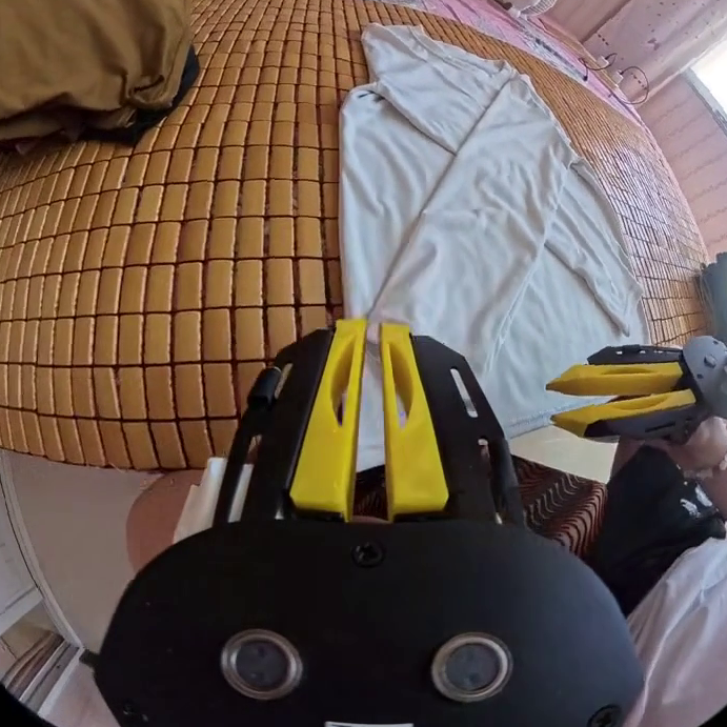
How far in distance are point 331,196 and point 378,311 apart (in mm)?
121

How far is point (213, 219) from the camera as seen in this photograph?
0.725 ft

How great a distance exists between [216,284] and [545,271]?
355mm

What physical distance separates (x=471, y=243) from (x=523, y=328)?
0.11 meters

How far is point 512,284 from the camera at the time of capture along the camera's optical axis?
0.945ft

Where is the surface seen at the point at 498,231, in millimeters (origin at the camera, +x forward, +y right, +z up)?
(292, 153, 146)

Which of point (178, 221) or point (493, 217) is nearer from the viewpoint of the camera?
point (178, 221)

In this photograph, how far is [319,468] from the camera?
0.234 ft

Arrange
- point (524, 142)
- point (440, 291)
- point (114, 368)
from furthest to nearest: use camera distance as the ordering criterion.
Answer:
point (524, 142)
point (440, 291)
point (114, 368)

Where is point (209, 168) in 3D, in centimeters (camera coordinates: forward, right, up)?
(22.1, -15.1, 17.9)

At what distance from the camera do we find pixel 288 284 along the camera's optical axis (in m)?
0.23

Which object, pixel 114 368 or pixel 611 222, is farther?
pixel 611 222

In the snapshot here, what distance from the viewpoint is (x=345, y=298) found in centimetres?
24.0

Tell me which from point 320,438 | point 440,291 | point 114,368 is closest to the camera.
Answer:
point 320,438

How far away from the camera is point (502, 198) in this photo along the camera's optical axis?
30.1 centimetres

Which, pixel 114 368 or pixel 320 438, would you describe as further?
pixel 114 368

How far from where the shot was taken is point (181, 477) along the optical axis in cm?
20.5

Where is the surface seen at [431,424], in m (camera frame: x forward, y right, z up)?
(0.080, 0.019, -0.017)

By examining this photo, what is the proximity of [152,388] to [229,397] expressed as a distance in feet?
0.21

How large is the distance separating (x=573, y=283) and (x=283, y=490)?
408 millimetres

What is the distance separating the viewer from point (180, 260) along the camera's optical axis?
21.3cm

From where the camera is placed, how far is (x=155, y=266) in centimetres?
20.6

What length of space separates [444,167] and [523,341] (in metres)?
0.22
